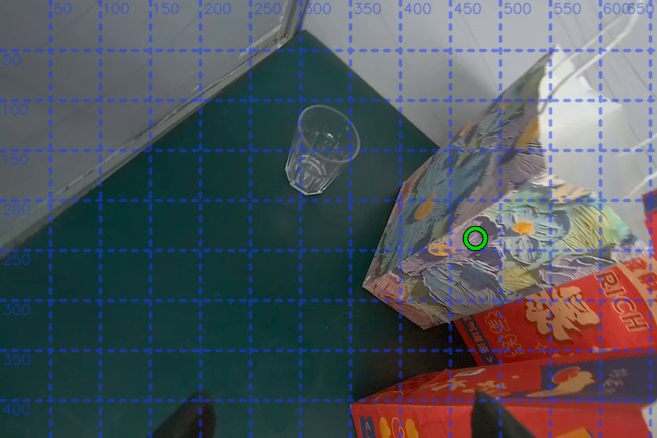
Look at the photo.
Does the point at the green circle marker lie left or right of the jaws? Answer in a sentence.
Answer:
To bring the tool in line with the point at the green circle marker, nudge it right.
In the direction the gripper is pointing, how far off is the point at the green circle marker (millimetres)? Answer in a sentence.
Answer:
To be level with the point at the green circle marker, the gripper must still advance 186 mm.
